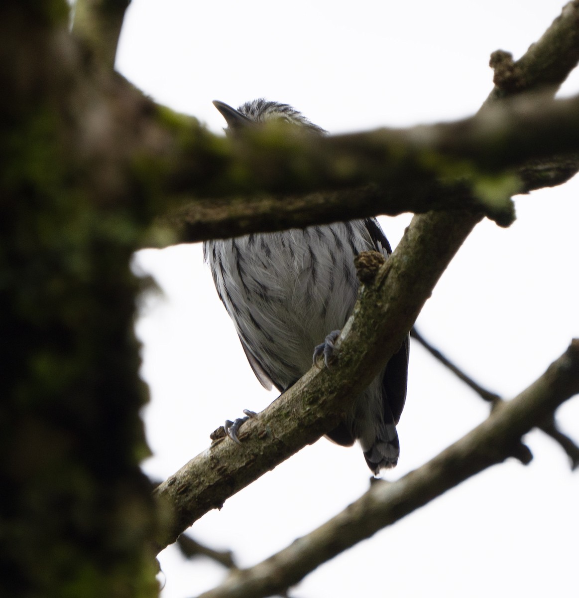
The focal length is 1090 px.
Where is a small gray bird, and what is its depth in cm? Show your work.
Position in the image: (304, 305)
Endpoints: (221, 101), (376, 472)
Size in pixels = √((376 − 221)² + (472 − 101)²) = 402 px
Real size ≈ 17.1 cm
Distance from the camera = focal length × real size / size in pixels = 1090 × 17.1 / 402 = 46.4 cm
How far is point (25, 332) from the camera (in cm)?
21.6
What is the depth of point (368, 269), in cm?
32.3
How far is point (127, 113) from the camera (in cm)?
22.1
